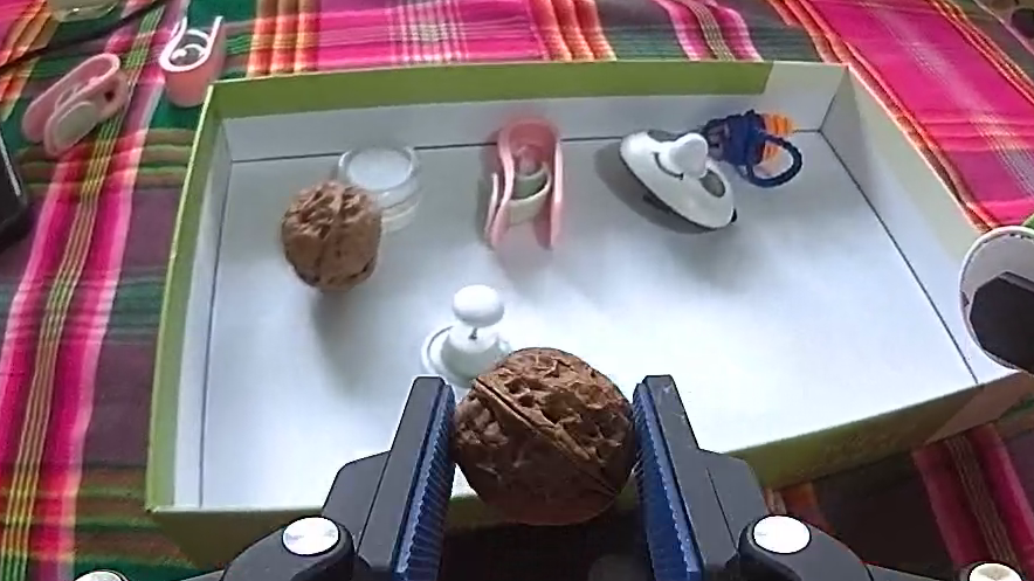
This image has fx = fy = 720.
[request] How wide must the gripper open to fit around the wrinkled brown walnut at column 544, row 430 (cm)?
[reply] 2.8 cm.
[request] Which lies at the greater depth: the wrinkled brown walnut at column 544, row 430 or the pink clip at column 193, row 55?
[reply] The pink clip.
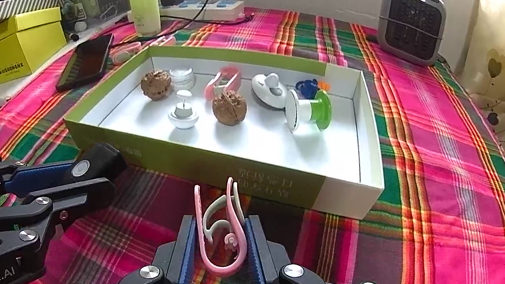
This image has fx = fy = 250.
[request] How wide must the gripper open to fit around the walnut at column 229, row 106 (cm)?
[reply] 2.8 cm.
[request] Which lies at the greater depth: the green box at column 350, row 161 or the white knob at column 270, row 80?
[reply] The white knob.
